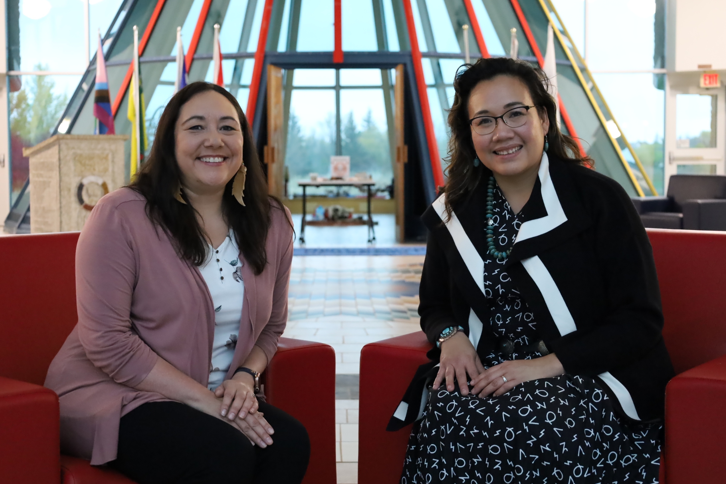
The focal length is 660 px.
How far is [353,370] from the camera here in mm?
3557

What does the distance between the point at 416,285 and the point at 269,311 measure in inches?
187

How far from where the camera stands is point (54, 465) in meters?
1.28

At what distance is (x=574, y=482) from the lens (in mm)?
1360

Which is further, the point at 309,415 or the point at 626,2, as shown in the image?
the point at 626,2

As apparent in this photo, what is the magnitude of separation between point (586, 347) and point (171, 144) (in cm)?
112

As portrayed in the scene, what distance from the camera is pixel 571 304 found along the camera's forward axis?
5.14ft

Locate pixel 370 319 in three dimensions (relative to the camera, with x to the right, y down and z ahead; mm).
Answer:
(56, 578, 4896)

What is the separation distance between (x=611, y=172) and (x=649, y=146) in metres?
1.80

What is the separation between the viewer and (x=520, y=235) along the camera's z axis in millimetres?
1619

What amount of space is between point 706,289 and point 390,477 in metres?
1.01

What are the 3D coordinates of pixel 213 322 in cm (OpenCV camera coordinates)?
(-36, 19, 158)

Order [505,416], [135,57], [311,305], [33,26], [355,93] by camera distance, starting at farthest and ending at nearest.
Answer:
[355,93] > [33,26] > [135,57] > [311,305] > [505,416]

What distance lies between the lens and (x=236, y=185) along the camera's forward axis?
69.1 inches

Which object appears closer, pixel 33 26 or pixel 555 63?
pixel 555 63

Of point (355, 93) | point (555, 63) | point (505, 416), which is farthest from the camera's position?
point (355, 93)

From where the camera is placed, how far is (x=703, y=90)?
1199 cm

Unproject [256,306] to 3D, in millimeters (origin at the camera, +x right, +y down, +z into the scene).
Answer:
(-268, 162, 1663)

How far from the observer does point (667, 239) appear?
1908 mm

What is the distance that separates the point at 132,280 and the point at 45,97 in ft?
39.2

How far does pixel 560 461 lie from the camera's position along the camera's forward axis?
1359mm

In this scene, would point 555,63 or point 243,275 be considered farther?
point 555,63

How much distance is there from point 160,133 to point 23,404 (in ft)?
2.36
